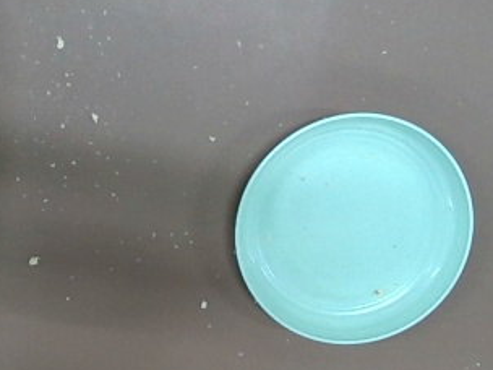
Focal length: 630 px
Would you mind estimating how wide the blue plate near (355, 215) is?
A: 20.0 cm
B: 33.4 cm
A
